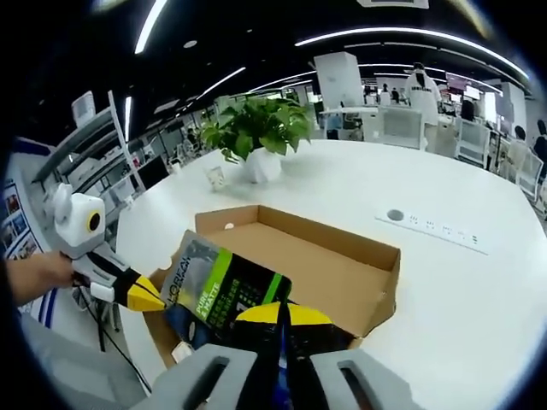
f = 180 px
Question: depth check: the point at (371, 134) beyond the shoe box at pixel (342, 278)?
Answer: yes

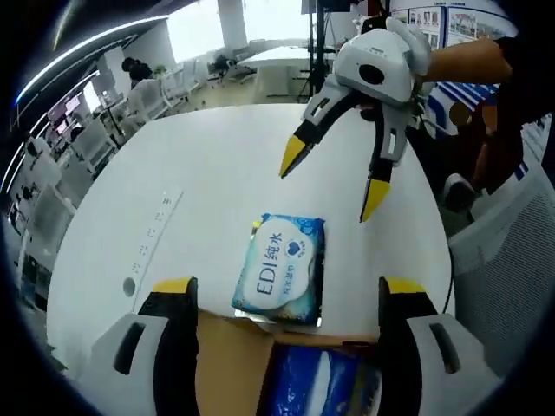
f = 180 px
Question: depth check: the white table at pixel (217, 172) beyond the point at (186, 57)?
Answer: no

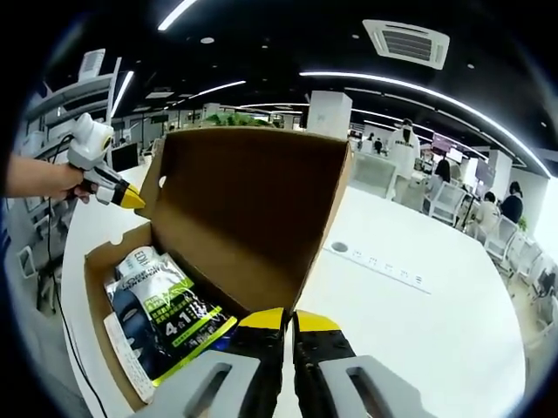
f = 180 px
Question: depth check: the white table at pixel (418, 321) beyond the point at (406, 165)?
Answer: no

